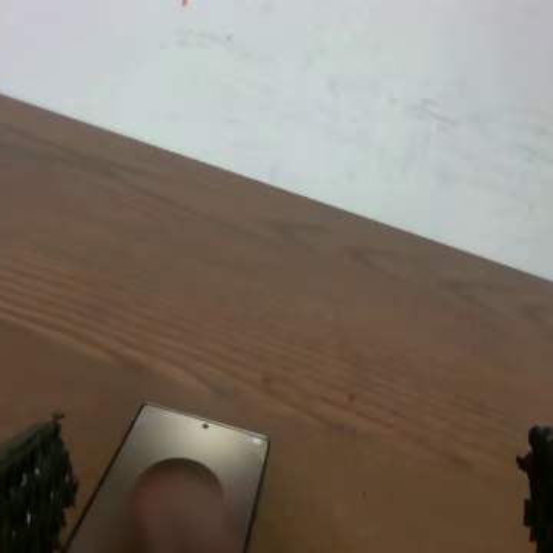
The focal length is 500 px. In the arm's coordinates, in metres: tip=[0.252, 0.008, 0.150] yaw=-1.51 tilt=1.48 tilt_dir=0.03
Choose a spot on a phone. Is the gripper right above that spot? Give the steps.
Phone: pixel (178, 444)
Going straight down, the gripper lands: below the image
Gap right in the image ≈ -0.024 m
Gap up in the image ≈ 0.116 m
Image right, in the arm's axes = (cos(yaw), sin(yaw)) = (cos(-1.51), sin(-1.51)) = (0.061, -0.998)
Image up, in the arm's axes = (-sin(yaw), cos(yaw)) = (0.998, 0.061)
Move = gap right × image right + gap up × image up = -0.024 × (0.061, -0.998) + 0.116 × (0.998, 0.061) = (0.114, 0.031) m
Target = tip + move = (0.252, 0.008) + (0.114, 0.031) = (0.366, 0.039) m
Distance to move = √(0.114² + 0.031²) = 0.118 m
Lined up (within 0.02 m)? 0.118 ≥ 0.02, so no
